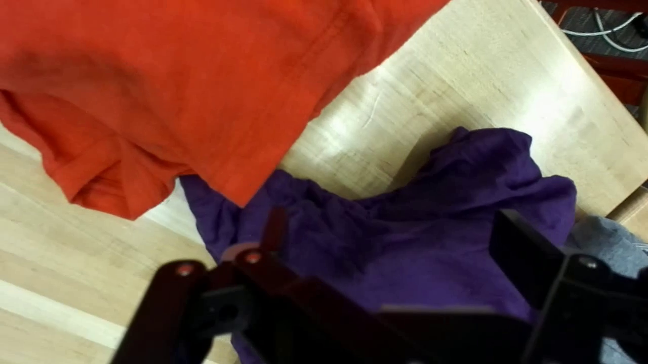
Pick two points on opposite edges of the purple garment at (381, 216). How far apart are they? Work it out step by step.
Physical size ≈ 25.3 cm
Edges: (190, 207), (571, 226)
Size in the image = √((571 - 190)² + (226 - 207)²) = 381 px
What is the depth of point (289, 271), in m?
0.105
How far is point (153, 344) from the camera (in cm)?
7.9
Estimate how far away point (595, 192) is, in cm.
32.1
